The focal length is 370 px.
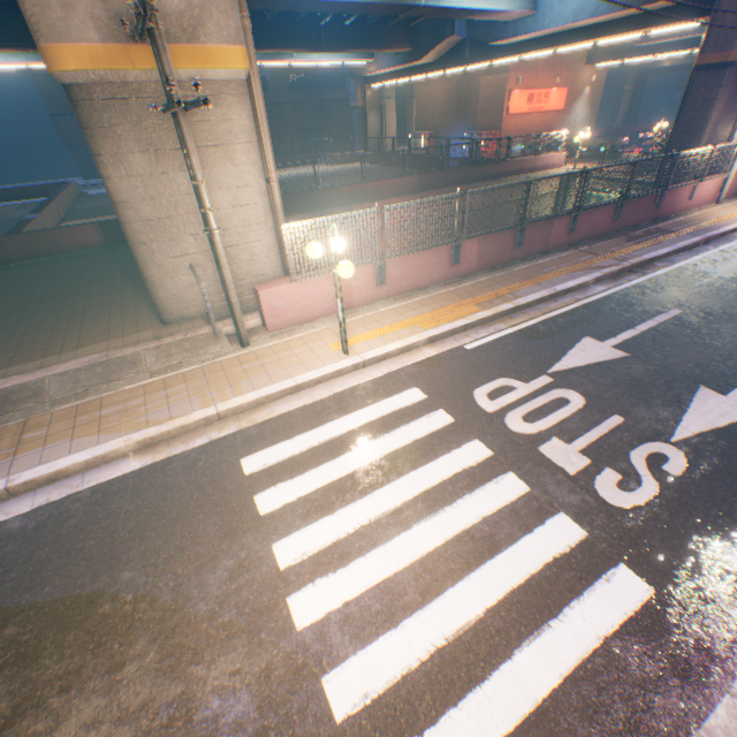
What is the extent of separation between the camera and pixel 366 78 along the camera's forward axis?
116 ft

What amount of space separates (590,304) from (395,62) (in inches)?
1211

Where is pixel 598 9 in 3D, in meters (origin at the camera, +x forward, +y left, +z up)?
(16.86, -10.51, 16.41)

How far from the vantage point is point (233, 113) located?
7266 mm

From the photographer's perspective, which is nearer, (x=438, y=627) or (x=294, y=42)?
(x=438, y=627)

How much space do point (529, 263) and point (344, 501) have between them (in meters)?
9.34

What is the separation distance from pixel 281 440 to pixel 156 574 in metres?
2.25

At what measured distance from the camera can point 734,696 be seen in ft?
9.85

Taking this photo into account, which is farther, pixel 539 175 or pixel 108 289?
pixel 539 175

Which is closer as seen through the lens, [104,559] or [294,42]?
[104,559]

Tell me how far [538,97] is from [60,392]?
38.5 metres

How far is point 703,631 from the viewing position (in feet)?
11.1

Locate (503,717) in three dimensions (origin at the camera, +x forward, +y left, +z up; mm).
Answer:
(2986, -1097, -2832)

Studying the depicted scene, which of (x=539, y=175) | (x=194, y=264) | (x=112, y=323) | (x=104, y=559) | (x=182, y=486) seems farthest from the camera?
(x=539, y=175)

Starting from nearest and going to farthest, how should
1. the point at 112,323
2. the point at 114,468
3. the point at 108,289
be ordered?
the point at 114,468 → the point at 112,323 → the point at 108,289

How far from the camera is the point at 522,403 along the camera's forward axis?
6.13 metres

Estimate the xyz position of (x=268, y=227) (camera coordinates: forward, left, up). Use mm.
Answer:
(8625, 2331, 3302)

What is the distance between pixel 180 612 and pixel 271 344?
505cm

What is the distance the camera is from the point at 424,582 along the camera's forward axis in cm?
389

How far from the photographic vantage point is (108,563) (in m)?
4.27

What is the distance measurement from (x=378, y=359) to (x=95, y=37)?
23.0 feet

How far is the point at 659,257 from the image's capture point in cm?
1099

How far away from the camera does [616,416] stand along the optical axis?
575cm
